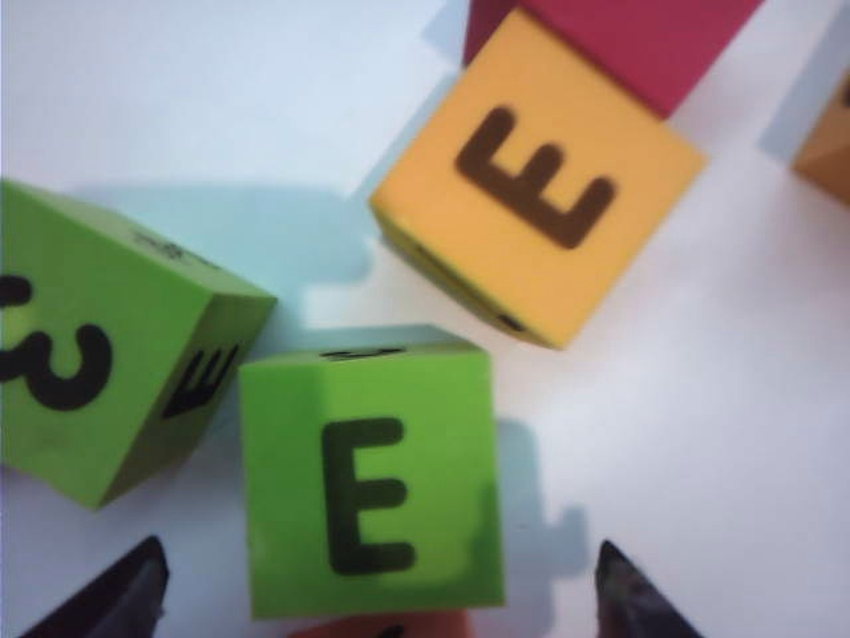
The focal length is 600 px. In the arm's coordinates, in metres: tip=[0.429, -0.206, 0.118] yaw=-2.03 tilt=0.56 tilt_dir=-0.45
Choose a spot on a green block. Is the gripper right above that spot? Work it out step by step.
Green block: pixel (369, 444)
Where the gripper would land: (391, 516)
Gap right in the picture ≈ -0.004 m
Gap up in the picture ≈ 0.015 m
Picture right, in the arm's axes = (cos(yaw), sin(yaw)) = (cos(-2.03), sin(-2.03)) = (-0.443, -0.896)
Picture up, in the arm's axes = (-sin(yaw), cos(yaw)) = (0.896, -0.443)
Move = gap right * picture right + gap up * picture up = -0.004 * (-0.443, -0.896) + 0.015 * (0.896, -0.443) = (0.015, -0.003) m
New position = tip + move = (0.429, -0.206) + (0.015, -0.003) = (0.444, -0.209) m
Distance to move = sqrt(0.015^2 + (-0.003)^2) = 0.015 m
Lined up (within 0.02 m)? 0.015 < 0.02, so yes
